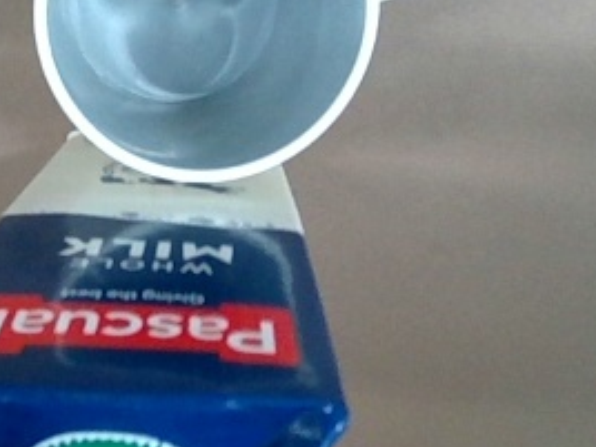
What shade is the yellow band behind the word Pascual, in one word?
Red
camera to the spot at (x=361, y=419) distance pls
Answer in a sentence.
I'd say 35 centimeters.
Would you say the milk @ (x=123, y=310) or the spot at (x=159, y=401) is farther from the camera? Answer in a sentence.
The milk @ (x=123, y=310) is further away.
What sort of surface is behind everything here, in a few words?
A plain brownish surface
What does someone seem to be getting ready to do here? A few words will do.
Possibly pouring milk into a cup
